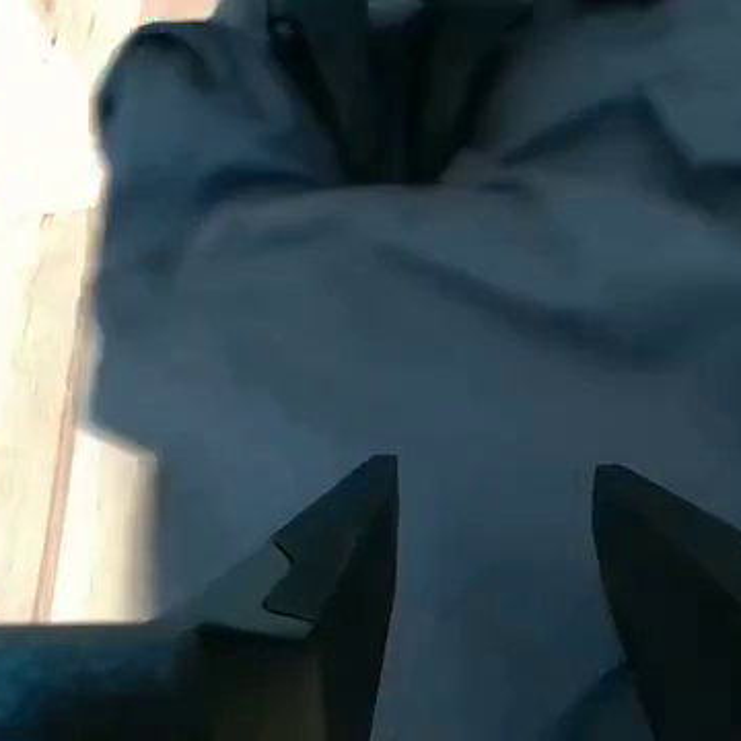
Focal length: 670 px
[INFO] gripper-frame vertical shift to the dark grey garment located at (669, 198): 3.6 centimeters up.
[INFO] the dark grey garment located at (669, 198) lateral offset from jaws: 5.5 centimeters to the right.
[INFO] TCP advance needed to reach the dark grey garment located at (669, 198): 9.8 centimeters.
